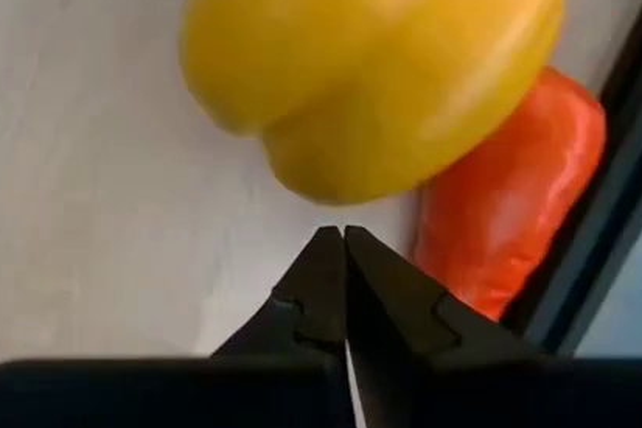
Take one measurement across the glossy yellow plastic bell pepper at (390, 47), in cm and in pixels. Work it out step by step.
True span ≈ 7.6 cm
Edges: (182, 47), (551, 47)
Span in the image = 551 - 182 = 369 px
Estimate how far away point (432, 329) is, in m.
0.063
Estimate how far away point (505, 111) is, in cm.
10.3
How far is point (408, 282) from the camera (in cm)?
7.7
